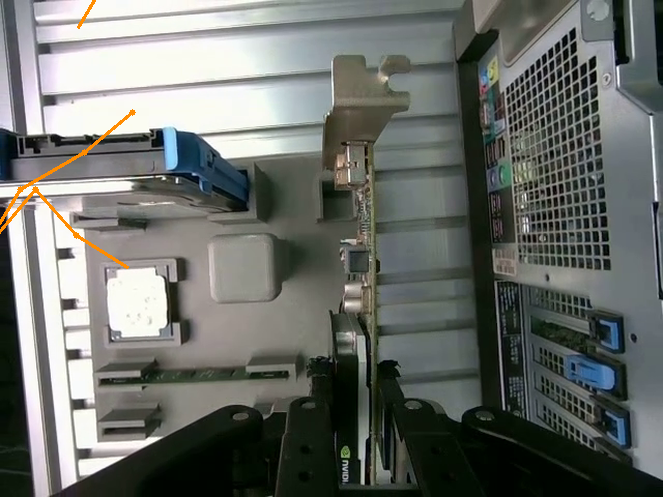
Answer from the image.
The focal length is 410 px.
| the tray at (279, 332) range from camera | 31.3 cm. |
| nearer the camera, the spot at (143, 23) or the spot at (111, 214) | The spot at (111, 214). |
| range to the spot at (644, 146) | 14.8 cm. |
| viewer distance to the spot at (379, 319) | 31.8 cm. |
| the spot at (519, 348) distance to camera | 29.8 cm. |
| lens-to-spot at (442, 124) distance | 31.1 cm. |
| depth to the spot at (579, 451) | 8.6 cm. |
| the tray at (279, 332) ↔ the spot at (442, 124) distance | 20.3 cm. |
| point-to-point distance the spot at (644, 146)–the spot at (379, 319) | 20.7 cm. |
